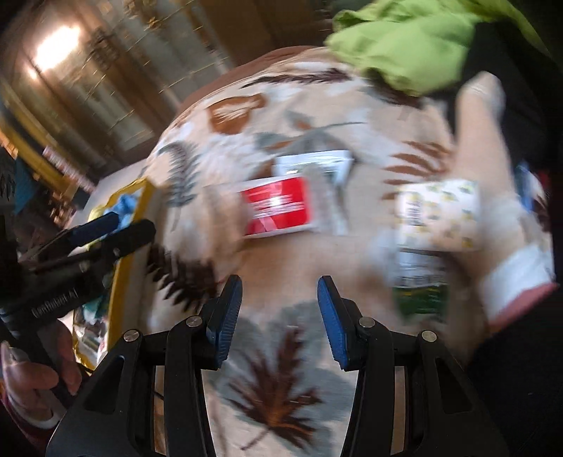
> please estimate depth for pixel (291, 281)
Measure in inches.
Pixel (291, 281) sits about 7.4 in away.
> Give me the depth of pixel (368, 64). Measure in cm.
Looks like 18.8 cm.
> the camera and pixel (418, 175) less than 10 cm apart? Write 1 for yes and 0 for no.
0
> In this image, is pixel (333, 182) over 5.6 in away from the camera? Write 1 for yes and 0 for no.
1
